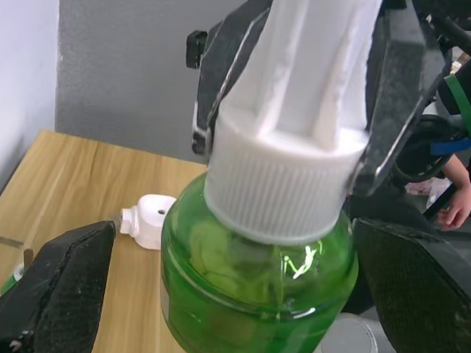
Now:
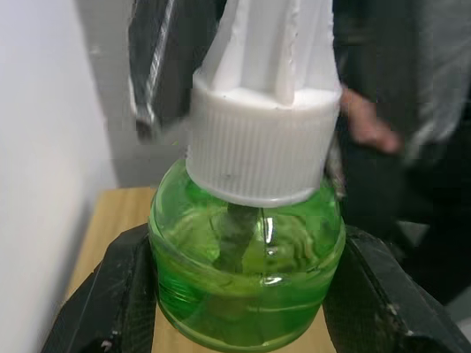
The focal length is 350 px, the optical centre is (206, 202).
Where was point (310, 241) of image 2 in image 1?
moved
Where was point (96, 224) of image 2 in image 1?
[29, 162]
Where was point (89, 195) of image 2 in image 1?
[28, 130]
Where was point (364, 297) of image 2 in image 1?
on the gripper
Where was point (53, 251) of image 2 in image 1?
out of view
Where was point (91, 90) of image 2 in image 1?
[54, 23]
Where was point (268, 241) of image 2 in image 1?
moved
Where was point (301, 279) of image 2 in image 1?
moved
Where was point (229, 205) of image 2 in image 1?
moved
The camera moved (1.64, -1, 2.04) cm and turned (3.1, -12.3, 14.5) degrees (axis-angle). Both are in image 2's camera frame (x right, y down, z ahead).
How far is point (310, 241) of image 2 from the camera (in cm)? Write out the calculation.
In image 1: it moved, so can't triangulate
Estimated depth: about 6.6 cm
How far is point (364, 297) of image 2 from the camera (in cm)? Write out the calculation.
In image 1: it moves with the camera, so can't triangulate
Estimated depth: about 6.5 cm
